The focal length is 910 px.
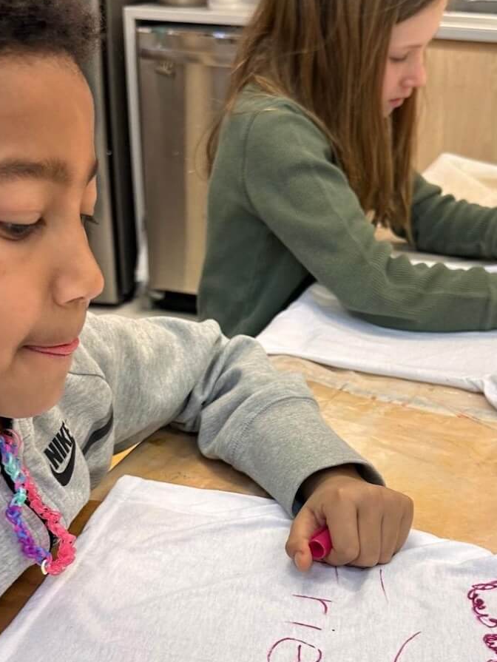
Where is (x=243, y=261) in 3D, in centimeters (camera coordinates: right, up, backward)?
(-1, 9, -126)

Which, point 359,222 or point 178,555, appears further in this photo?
point 359,222

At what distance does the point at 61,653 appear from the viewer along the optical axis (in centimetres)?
54

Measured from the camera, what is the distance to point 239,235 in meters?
1.25

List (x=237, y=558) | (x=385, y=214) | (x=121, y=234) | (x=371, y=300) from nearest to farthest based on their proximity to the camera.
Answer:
(x=237, y=558)
(x=371, y=300)
(x=385, y=214)
(x=121, y=234)

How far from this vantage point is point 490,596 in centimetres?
60

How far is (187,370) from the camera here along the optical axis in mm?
846

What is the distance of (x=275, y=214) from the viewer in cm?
115

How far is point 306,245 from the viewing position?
3.68 ft

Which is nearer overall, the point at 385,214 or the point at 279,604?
the point at 279,604

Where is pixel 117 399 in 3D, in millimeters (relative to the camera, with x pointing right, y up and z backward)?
(-113, -60, -801)

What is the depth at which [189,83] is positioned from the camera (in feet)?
8.83

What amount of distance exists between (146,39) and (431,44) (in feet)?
2.63

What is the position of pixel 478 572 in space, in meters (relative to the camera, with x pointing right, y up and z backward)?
(0.16, -0.17, -0.62)

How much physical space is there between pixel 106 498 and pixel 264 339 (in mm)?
371

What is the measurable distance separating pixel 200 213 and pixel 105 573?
2260 mm

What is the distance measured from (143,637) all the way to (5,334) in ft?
0.66

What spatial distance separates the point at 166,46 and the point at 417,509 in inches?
86.4

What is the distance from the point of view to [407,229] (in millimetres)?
1399

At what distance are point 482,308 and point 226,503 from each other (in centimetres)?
49

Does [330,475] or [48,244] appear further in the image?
[330,475]

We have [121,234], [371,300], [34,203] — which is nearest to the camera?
[34,203]

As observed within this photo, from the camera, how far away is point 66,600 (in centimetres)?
59
